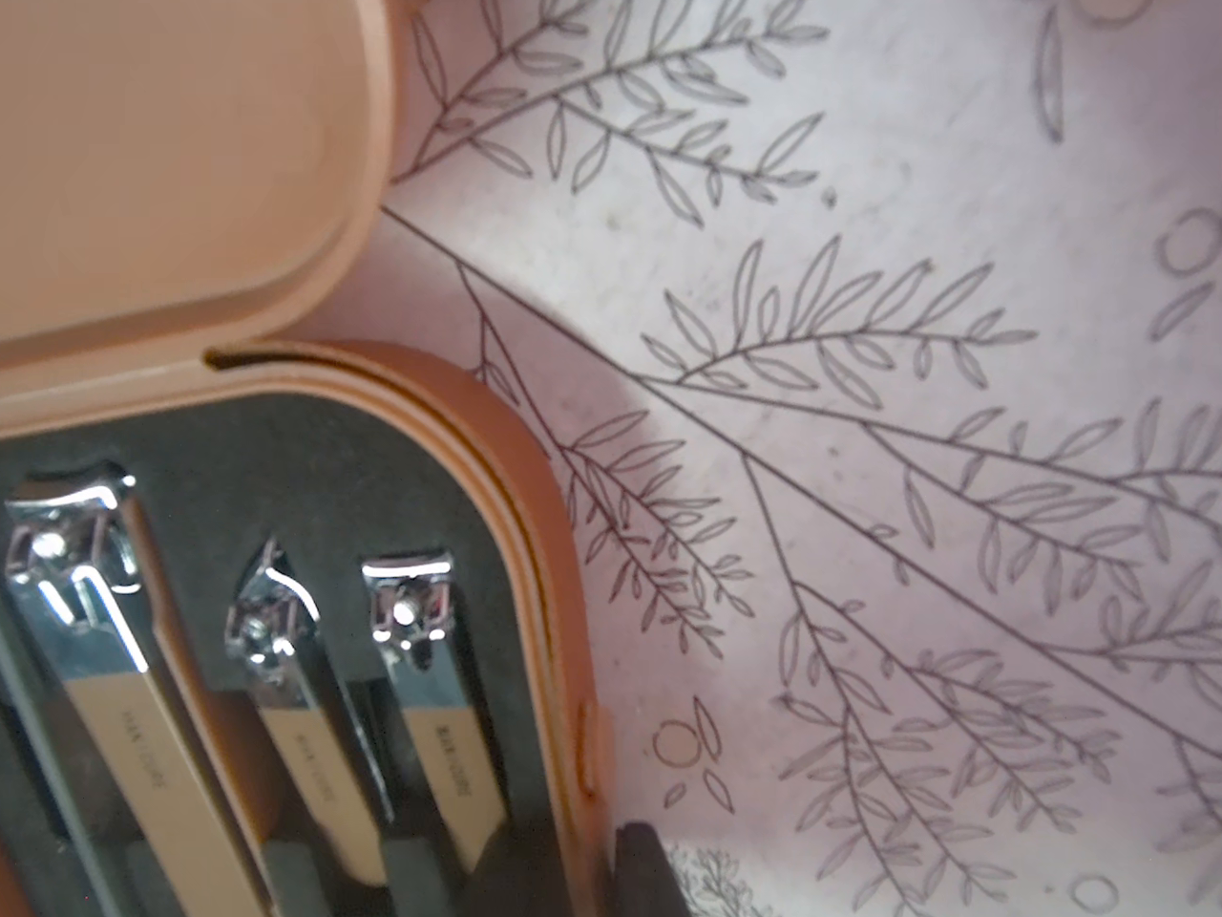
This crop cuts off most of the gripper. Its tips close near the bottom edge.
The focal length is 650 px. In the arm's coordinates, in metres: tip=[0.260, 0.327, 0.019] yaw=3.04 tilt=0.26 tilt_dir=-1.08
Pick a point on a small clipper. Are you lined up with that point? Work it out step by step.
Small clipper: pixel (409, 584)
Going straight down, the gripper lands at: (570, 874)
Gap right in the image ≈ -0.020 m
Gap up in the image ≈ 0.043 m
Image right, in the arm's axes = (cos(yaw), sin(yaw)) = (cos(3.04), sin(3.04)) = (-0.995, 0.101)
Image up, in the arm's axes = (-sin(yaw), cos(yaw)) = (-0.101, -0.995)
Move = gap right × image right + gap up × image up = -0.020 × (-0.995, 0.101) + 0.043 × (-0.101, -0.995) = (0.016, -0.045) m
New position = tip + move = (0.260, 0.327) + (0.016, -0.045) = (0.276, 0.282) m
Distance to move = √(0.016² + (-0.045)²) = 0.048 m
Lined up (within 0.02 m)? 0.048 ≥ 0.02, so no
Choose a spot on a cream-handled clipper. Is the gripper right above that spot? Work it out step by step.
Cream-handled clipper: pixel (77, 536)
Going straight down, the gripper lands at: (570, 874)
Gap right in the image ≈ -0.063 m
Gap up in the image ≈ 0.049 m
Image right, in the arm's axes = (cos(yaw), sin(yaw)) = (cos(3.04), sin(3.04)) = (-0.995, 0.101)
Image up, in the arm's axes = (-sin(yaw), cos(yaw)) = (-0.101, -0.995)
Move = gap right × image right + gap up × image up = -0.063 × (-0.995, 0.101) + 0.049 × (-0.101, -0.995) = (0.058, -0.055) m
New position = tip + move = (0.260, 0.327) + (0.058, -0.055) = (0.318, 0.272) m
Distance to move = √(0.058² + (-0.055)²) = 0.080 m
Lined up (within 0.02 m)? 0.080 ≥ 0.02, so no
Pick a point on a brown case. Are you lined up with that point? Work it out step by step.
Brown case: pixel (110, 122)
Going straight down, the gripper lands at: (570, 874)
Gap right in the image ≈ -0.054 m
Gap up in the image ≈ 0.094 m
Image right, in the arm's axes = (cos(yaw), sin(yaw)) = (cos(3.04), sin(3.04)) = (-0.995, 0.101)
Image up, in the arm's axes = (-sin(yaw), cos(yaw)) = (-0.101, -0.995)
Move = gap right × image right + gap up × image up = -0.054 × (-0.995, 0.101) + 0.094 × (-0.101, -0.995) = (0.044, -0.099) m
New position = tip + move = (0.260, 0.327) + (0.044, -0.099) = (0.304, 0.228) m
Distance to move = √(0.044² + (-0.099)²) = 0.108 m
Lined up (within 0.02 m)? 0.108 ≥ 0.02, so no
